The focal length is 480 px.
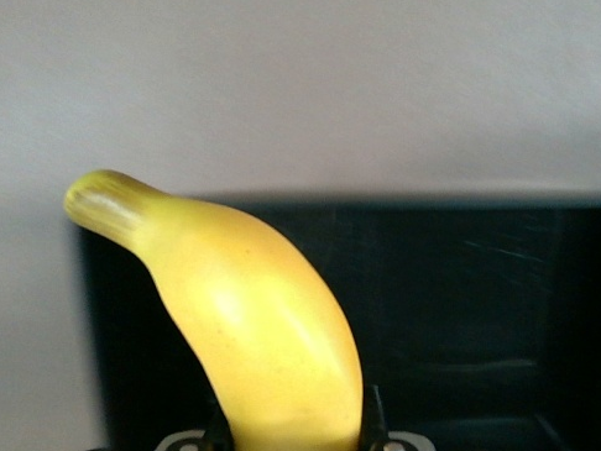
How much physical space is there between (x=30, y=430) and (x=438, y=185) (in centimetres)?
34.1

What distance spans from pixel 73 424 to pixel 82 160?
19.3cm

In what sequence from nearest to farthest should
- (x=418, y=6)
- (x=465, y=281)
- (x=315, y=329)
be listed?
1. (x=315, y=329)
2. (x=418, y=6)
3. (x=465, y=281)

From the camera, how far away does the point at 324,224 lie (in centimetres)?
31.2

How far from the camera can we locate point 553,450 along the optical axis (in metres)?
0.331

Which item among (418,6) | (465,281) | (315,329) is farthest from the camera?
(465,281)

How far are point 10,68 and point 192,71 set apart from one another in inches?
4.40

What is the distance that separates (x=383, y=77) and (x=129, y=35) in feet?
0.514

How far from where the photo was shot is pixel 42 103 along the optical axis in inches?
12.29

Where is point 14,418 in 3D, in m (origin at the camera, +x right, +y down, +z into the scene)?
(-0.208, 0.141, 0.356)

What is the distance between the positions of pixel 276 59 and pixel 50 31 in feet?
0.451

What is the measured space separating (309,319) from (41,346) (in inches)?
11.79

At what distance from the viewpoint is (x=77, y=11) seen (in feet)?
0.987

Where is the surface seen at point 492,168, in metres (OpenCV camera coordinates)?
(0.124, -0.037, 0.302)

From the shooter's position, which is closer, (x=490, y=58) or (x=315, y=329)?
(x=315, y=329)

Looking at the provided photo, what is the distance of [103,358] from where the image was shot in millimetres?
335

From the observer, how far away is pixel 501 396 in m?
0.327

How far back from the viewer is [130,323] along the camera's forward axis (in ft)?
1.093

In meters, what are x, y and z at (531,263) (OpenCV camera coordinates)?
(0.155, 0.026, 0.310)

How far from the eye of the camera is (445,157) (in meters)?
0.303

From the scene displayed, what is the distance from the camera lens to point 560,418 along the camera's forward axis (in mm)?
327

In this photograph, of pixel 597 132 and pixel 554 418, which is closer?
pixel 597 132

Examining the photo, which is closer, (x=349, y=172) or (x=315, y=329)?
(x=315, y=329)
